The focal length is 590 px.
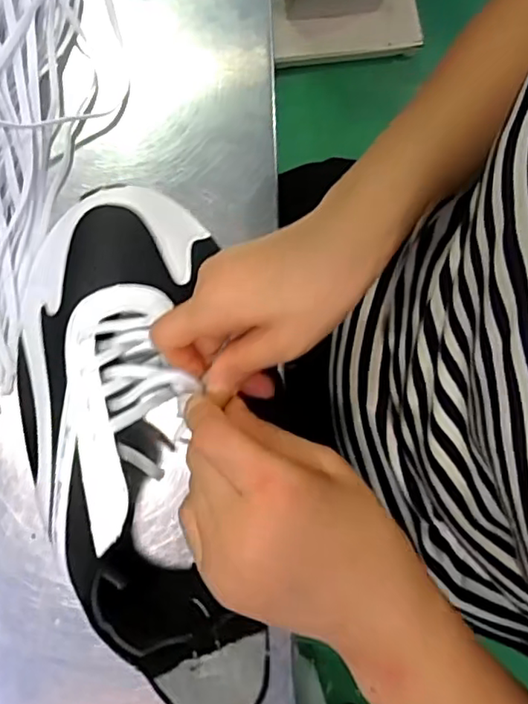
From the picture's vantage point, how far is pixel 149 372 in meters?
0.325

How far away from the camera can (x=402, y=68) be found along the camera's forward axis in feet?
3.938

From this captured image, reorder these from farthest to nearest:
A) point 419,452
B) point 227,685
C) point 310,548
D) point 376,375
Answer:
point 376,375
point 419,452
point 227,685
point 310,548

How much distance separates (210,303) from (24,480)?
178 millimetres

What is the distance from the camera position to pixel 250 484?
270mm

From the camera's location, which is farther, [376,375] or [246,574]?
[376,375]

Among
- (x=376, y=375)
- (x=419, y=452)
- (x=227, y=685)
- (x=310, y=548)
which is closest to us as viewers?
(x=310, y=548)

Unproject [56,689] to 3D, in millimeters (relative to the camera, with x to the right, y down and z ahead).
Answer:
(-124, 187, 381)

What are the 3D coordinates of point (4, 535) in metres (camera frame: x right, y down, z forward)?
(-0.160, 0.106, 0.375)

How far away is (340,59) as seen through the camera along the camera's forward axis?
117.1 centimetres

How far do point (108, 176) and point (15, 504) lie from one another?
214mm

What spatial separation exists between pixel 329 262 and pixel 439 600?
15.1cm

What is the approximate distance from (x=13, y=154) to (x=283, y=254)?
0.639 ft

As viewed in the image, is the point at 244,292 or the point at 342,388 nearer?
the point at 244,292

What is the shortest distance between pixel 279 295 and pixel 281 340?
0.071ft

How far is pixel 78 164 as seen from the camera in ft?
1.222

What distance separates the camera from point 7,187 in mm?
353

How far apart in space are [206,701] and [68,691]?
0.125 meters

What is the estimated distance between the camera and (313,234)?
0.296 metres

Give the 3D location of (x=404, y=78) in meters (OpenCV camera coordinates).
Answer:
(0.294, -0.583, 1.202)

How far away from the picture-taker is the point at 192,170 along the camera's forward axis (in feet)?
1.255

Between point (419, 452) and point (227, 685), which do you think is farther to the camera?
point (419, 452)

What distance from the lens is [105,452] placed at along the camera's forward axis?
30.8 cm
